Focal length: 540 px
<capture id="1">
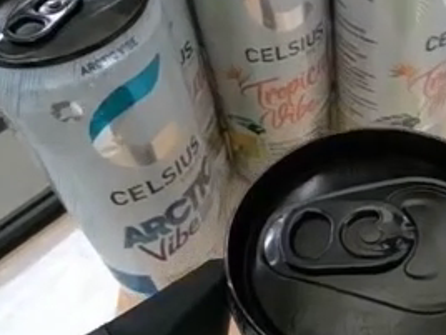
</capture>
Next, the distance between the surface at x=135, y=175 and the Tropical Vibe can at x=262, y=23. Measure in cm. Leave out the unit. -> 7.9
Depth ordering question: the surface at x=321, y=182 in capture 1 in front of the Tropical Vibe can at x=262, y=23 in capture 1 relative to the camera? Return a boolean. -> true
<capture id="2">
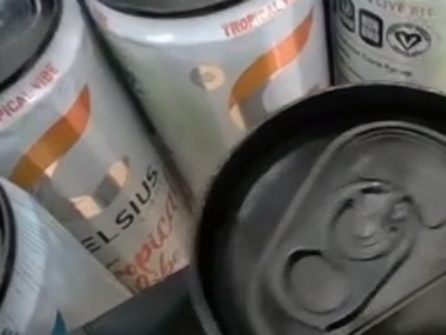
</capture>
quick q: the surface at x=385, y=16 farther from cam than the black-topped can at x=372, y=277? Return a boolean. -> true
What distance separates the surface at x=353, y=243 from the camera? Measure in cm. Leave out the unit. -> 8.6
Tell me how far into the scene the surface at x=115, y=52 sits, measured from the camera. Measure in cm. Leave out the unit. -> 13.4
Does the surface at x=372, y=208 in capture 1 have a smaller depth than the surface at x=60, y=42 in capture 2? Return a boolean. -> true
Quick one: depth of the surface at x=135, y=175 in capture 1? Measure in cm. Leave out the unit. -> 18.3
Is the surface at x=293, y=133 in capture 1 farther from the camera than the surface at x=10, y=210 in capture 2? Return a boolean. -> true
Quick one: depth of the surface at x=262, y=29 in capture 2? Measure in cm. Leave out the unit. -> 12.0
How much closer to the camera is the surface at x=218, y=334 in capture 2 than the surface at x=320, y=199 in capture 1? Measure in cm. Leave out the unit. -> 2.3
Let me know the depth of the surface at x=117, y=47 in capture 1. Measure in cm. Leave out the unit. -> 15.1
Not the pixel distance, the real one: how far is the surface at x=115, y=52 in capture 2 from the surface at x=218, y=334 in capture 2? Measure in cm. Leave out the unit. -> 7.7
